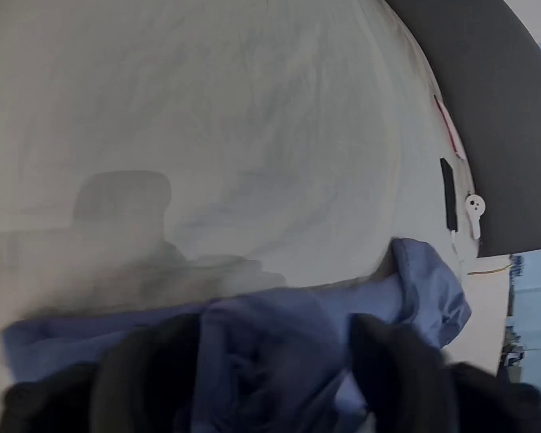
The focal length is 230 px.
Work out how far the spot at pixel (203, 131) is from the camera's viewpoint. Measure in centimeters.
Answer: The depth is 13.6 cm.
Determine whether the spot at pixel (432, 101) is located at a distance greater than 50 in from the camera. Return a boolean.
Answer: false
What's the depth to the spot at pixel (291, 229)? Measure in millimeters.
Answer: The depth is 160 mm.
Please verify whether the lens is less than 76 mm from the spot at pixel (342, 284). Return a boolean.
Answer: false
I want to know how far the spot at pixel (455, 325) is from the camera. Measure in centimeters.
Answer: About 18.7 cm.
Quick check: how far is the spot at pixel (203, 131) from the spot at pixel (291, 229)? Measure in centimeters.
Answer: The distance is about 8.9 cm.
